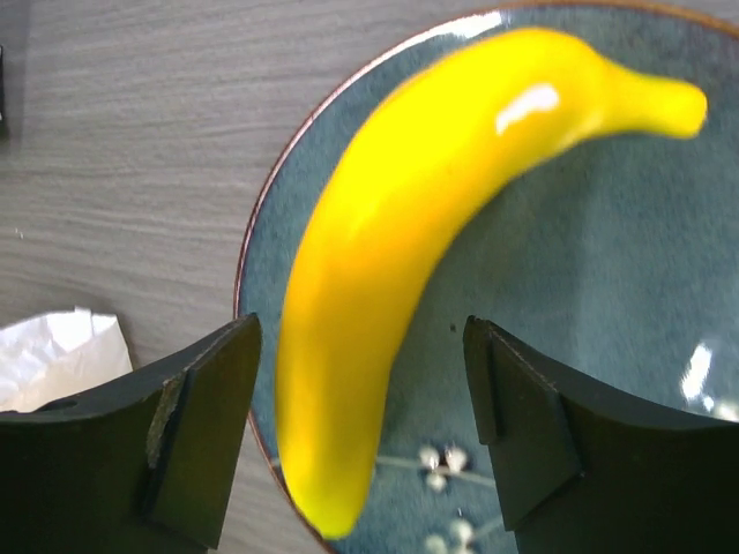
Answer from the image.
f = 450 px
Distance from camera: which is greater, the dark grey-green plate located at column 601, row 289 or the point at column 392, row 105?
the dark grey-green plate located at column 601, row 289
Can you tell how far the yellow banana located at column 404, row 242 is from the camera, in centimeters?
11 cm
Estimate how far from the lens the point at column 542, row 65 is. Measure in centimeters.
10 cm
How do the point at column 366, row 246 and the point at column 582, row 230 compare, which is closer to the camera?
the point at column 366, row 246
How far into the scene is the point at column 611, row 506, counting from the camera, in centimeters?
6 cm
